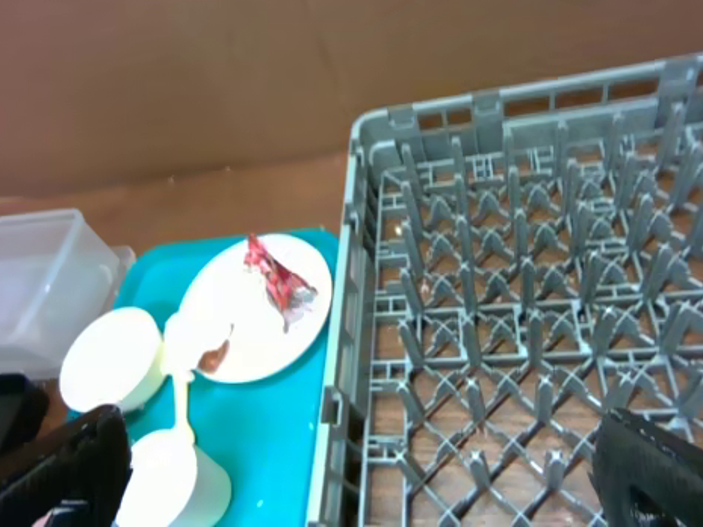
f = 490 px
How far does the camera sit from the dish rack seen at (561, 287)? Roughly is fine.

0.47 meters.

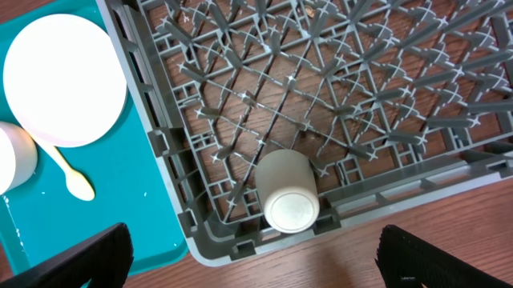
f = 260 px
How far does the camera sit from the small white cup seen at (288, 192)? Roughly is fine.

0.25 meters.

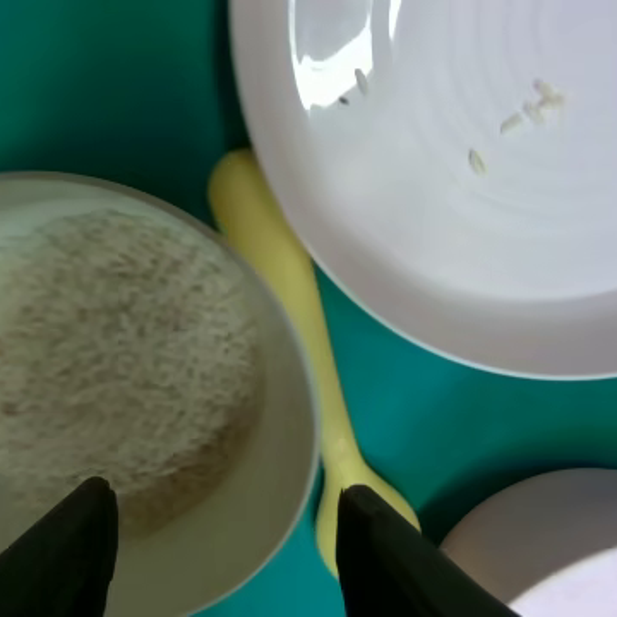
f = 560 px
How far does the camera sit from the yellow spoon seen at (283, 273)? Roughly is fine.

0.16 meters.

